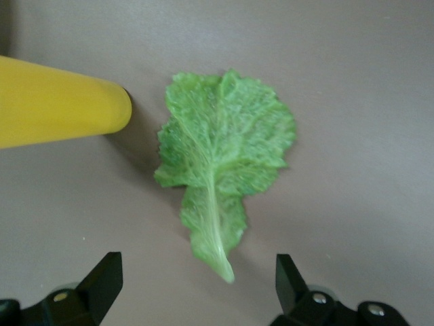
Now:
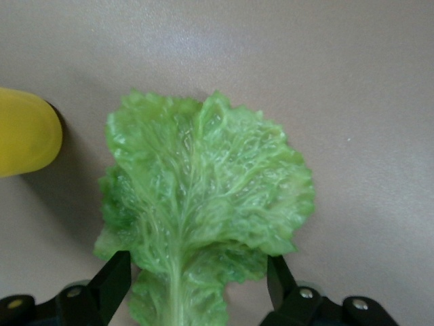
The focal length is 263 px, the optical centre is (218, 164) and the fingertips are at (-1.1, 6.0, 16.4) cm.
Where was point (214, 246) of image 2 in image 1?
[234, 169]
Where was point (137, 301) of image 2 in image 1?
[187, 208]
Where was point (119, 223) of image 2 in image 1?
[171, 160]
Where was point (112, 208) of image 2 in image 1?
[167, 151]
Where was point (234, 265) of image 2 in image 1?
[247, 183]
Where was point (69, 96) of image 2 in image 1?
[134, 80]
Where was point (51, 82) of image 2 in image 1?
[122, 73]
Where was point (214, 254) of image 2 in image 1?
[234, 175]
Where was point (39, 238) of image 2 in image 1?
[119, 177]
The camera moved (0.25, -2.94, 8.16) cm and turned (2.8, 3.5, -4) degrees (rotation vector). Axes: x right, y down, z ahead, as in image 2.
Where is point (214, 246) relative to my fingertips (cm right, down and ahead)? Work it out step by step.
Match in image 1: (234, 169)
Lens distortion: small
With the camera's turn undone = (234, 169) rotated by (-2.8, -3.5, 4) degrees = (217, 182)
Parallax in y = 182 - 246 = -64 px
Pixels from centre = 182 - 164 = 18 px
Depth = (focal length * move down - pixels from centre * move ahead) / parallax = (263 * (-2.94) - 18 * 8.16) / (-64) = (-773.22 - 146.88) / (-64) = -920.1 / (-64) = 14.4 cm
Right of the camera = (x - centre x) * depth / focal length = (214 - 218) * 14.4 / 263 = -0.2 cm
Down from the camera = (y - centre y) * depth / focal length = (246 - 164) * 14.4 / 263 = 4.5 cm
Offset = (right, down, depth) - fingertips = (-0.2, 4.5, 14.4) - (-1.1, 6.0, 16.4) = (0.9, -1.5, -2.0) cm
Between the fingers? maybe
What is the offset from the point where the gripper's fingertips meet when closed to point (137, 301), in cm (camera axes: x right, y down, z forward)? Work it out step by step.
Match in image 1: (187, 208)
Lens distortion: small
With the camera's turn undone = (187, 208) rotated by (-2.8, -3.5, 4) degrees = (167, 219)
Parallax in y = 219 - 301 = -82 px
Pixels from centre = 219 - 164 = 55 px
Depth = (focal length * move down - pixels from centre * move ahead) / parallax = (263 * (-2.94) - 55 * 8.16) / (-82) = (-773.22 - 448.8) / (-82) = -1222.02 / (-82) = 14.9 cm
Right of the camera = (x - centre x) * depth / focal length = (137 - 218) * 14.9 / 263 = -4.6 cm
Down from the camera = (y - centre y) * depth / focal length = (301 - 164) * 14.9 / 263 = 7.8 cm
Offset = (right, down, depth) - fingertips = (-4.6, 7.8, 14.9) - (-1.1, 6.0, 16.4) = (-3.5, 1.8, -1.5) cm
Between the fingers? maybe
